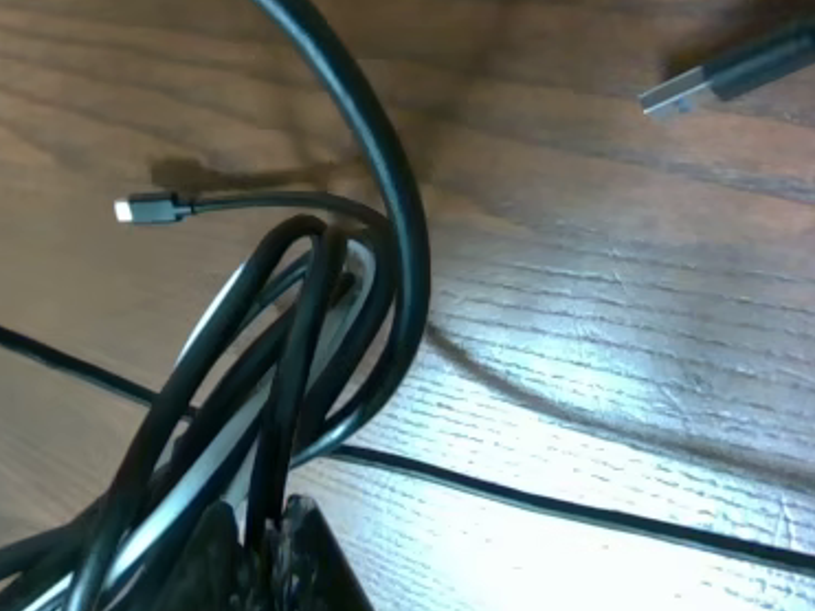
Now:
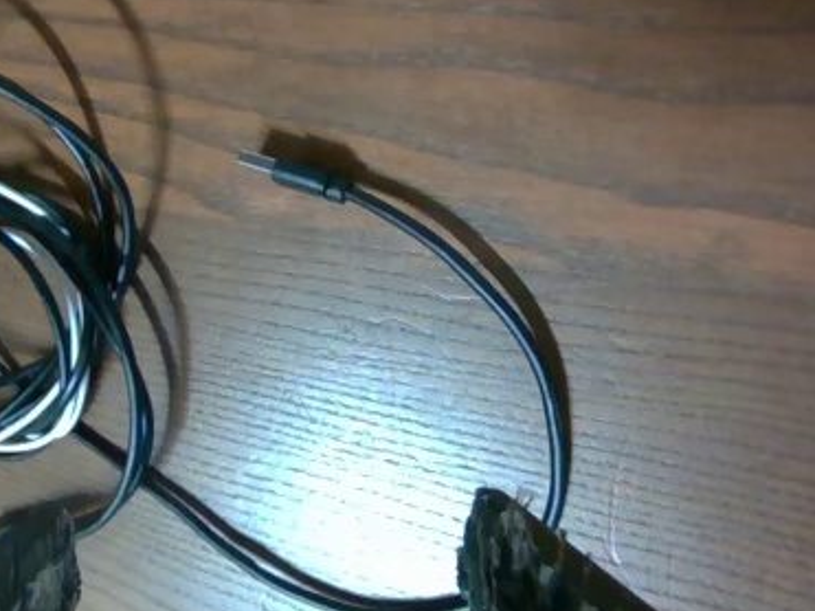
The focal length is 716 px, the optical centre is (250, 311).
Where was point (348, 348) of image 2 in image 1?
[700, 404]
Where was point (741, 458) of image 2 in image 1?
out of view
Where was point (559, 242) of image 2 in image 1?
out of view
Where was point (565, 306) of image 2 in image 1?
out of view
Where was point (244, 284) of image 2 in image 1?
[544, 313]
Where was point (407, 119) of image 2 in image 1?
out of view
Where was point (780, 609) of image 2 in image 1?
out of view
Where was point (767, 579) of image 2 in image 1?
out of view
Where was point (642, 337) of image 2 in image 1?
out of view
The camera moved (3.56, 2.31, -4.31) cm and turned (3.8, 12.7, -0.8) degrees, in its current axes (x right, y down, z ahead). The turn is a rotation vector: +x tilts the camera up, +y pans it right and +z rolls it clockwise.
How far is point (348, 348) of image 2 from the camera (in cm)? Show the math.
Same point in image 1: (700, 404)
Lens distortion: small
Without the rotation = (700, 404) rotated by (-3.8, -12.7, 0.8) degrees = (505, 445)
Disparity in x = 505 - 348 = 157 px
Pixels from centre = 505 - 250 = 255 px
Depth = (focal length * move right - pixels from centre * move ahead) / disparity = (716 * 3.56 - 255 * (-4.31)) / 157 = (2548.96 - (-1099.05)) / 157 = 3648.01 / 157 = 23.2 cm
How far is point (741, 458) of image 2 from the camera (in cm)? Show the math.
Same point in image 1: out of view, so can't triangulate
Depth ≈ 18.6 cm
